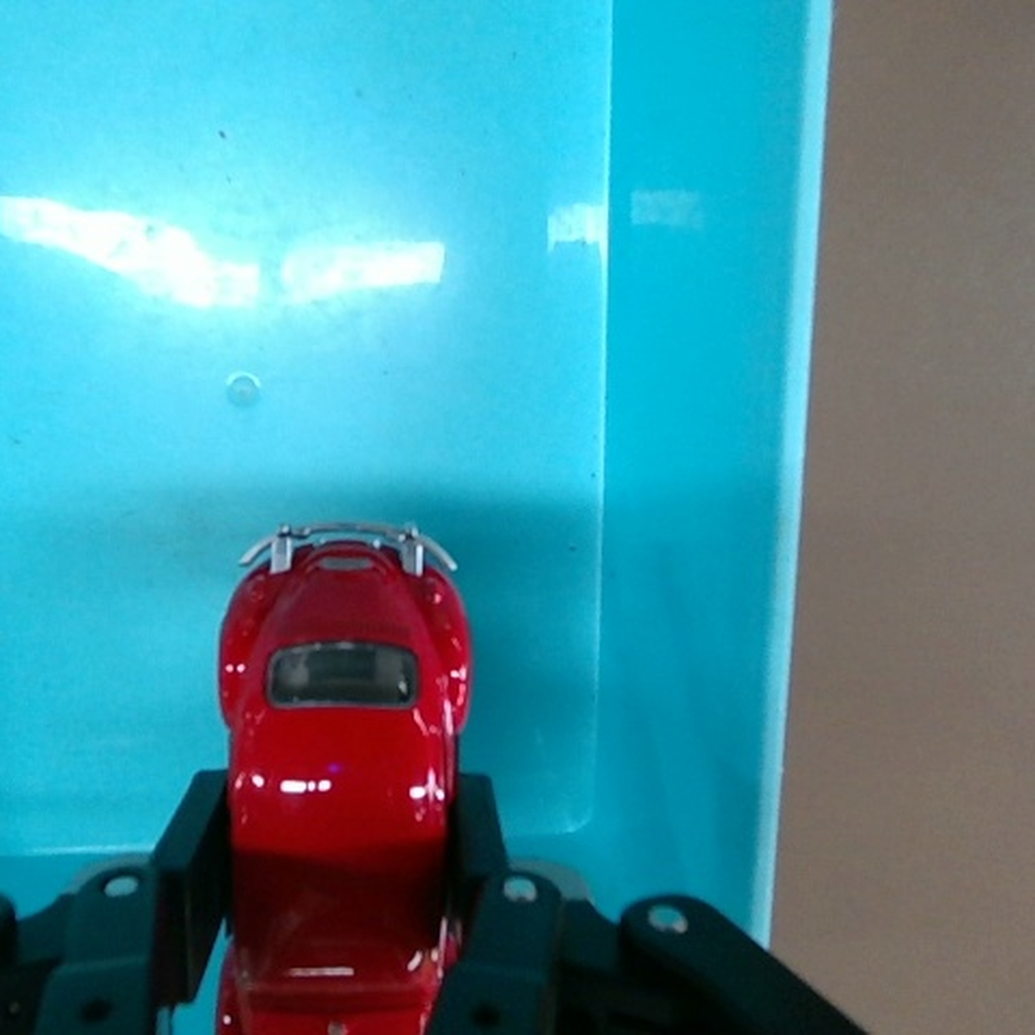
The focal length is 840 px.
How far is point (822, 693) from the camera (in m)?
0.276
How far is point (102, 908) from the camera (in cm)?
11.2
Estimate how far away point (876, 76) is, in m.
0.243
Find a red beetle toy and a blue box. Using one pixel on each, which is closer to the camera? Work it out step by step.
Red beetle toy: at (346, 630), depth ≈ 13.3 cm
Blue box: at (91, 292), depth ≈ 24.4 cm
Depths: 13.3 < 24.4
Closer to the camera: red beetle toy
